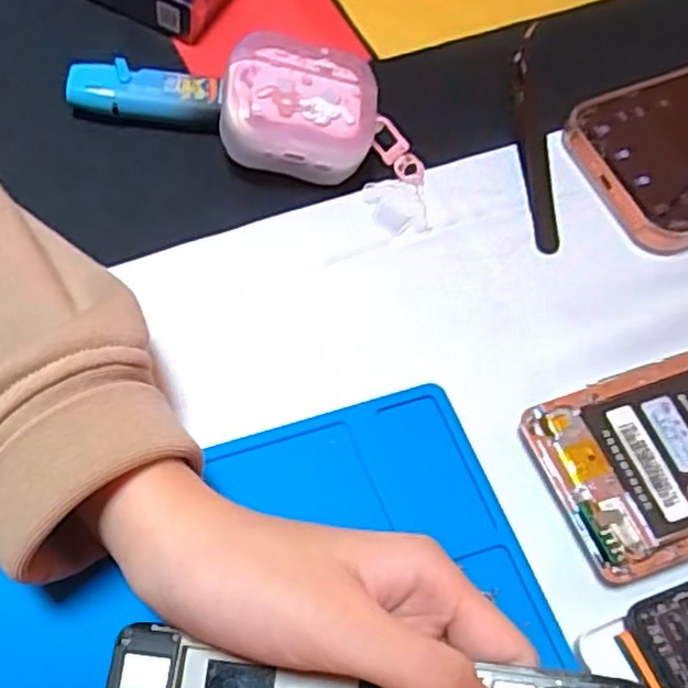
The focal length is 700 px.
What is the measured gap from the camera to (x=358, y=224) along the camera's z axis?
13.08 inches

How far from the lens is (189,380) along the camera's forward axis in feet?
0.953

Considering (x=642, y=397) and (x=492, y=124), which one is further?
(x=492, y=124)

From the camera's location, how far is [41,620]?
0.215 m

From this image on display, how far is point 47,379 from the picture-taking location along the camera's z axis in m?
0.195

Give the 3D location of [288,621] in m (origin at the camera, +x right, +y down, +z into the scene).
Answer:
(-0.014, 0.071, 0.170)

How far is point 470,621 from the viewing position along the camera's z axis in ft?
0.629

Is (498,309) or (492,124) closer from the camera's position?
(498,309)

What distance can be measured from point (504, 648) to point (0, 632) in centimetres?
16.3

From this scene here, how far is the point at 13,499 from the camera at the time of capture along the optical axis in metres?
0.181

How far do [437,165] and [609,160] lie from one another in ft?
0.242

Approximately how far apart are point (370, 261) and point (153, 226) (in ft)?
0.313

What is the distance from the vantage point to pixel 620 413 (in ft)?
0.952

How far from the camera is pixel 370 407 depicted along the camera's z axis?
0.282 meters

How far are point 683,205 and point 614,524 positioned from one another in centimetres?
15.2

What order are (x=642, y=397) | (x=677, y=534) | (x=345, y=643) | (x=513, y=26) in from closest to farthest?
(x=345, y=643) → (x=677, y=534) → (x=642, y=397) → (x=513, y=26)

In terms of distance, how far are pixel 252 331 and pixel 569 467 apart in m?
0.136

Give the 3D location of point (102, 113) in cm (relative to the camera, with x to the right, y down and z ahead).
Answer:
(-11.4, -10.2, 33.7)

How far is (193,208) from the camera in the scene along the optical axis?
322 mm

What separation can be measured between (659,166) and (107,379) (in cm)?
26.8

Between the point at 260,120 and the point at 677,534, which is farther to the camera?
the point at 260,120

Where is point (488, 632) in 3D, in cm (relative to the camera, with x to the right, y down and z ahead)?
(3.9, 8.1, 19.3)

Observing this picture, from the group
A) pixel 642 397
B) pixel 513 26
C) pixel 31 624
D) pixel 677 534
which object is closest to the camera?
pixel 31 624
